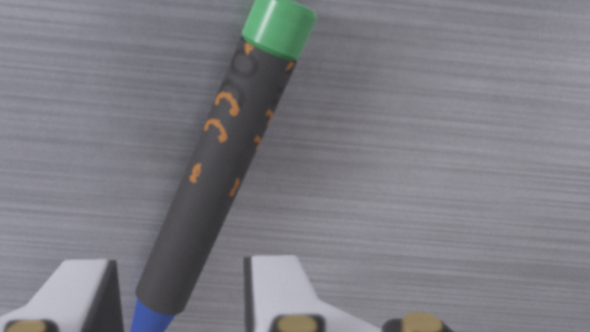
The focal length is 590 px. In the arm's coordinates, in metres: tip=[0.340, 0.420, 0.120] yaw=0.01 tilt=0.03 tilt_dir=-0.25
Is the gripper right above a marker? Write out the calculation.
Marker: pixel (218, 164)
Spot straight below the gripper: (191, 235)
Offset right in the image ≈ 0.006 m
Offset up in the image ≈ 0.016 m
Image right, in the arm's axes = (cos(yaw), sin(yaw)) = (cos(0.01), sin(0.01)) = (1.000, 0.010)
Image up, in the arm's axes = (-sin(yaw), cos(yaw)) = (-0.010, 1.000)
Move = offset right × image right + offset up × image up = 0.006 × (1.000, 0.010) + 0.016 × (-0.010, 1.000) = (0.006, 0.016) m
New position = tip + move = (0.340, 0.420) + (0.006, 0.016) = (0.346, 0.436) m
Distance to move = √(0.006² + 0.016²) = 0.017 m
Lined up (within 0.02 m)? 0.017 < 0.02, so yes
